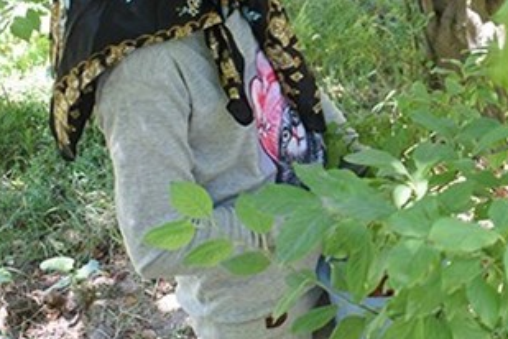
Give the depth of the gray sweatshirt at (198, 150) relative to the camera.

280.1 cm

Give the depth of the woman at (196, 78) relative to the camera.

275.7 cm

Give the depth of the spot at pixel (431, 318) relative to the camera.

225.3 cm

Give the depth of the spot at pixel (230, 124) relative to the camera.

280.7 cm

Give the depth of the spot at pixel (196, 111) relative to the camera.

275.2 cm

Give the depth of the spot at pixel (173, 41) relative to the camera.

272.5 cm

